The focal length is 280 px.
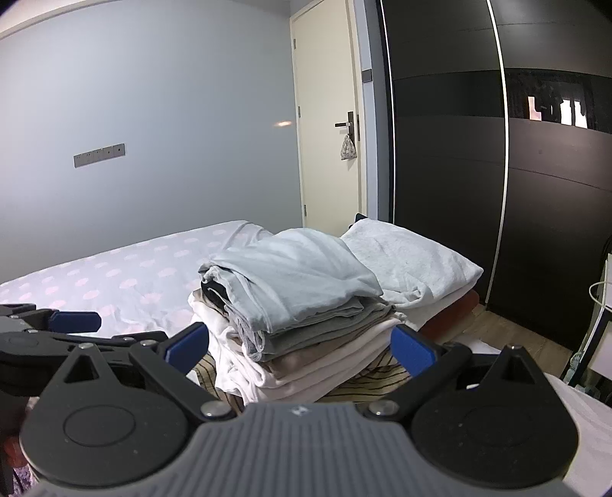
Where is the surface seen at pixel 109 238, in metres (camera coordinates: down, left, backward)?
(-0.149, 1.483, -1.861)

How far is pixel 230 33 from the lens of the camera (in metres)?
1.887

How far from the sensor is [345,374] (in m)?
0.373

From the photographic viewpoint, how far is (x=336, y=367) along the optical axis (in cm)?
36.4

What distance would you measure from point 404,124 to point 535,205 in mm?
969

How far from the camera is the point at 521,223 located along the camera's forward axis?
3.682 feet

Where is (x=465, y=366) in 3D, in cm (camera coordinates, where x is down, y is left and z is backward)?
(3.4, -5.2, -7.5)

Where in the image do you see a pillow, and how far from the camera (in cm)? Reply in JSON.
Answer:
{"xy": [409, 263], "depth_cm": 53.1}

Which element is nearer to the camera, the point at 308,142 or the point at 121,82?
the point at 121,82

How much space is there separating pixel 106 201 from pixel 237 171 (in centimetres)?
112.3

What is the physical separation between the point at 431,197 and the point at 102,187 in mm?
2312

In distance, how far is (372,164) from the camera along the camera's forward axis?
6.125ft

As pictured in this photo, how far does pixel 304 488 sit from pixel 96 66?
259.5cm

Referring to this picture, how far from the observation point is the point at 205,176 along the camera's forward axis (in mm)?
2191

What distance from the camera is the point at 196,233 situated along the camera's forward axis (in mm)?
1426

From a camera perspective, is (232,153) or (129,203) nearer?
(129,203)

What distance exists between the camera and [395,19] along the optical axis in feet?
4.347

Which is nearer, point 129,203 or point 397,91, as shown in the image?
point 397,91
